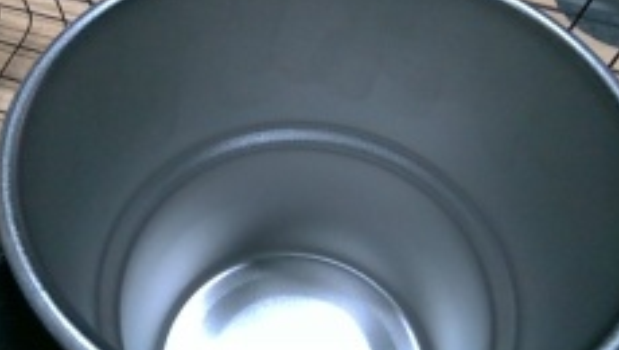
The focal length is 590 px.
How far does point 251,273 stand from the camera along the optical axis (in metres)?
0.121

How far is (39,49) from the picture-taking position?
190 millimetres

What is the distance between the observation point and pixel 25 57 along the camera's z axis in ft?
0.618

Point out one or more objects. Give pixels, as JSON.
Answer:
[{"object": "steel cup", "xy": [321, 189]}]

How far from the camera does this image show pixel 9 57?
0.612 ft

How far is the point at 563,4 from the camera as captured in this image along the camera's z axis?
0.218 meters
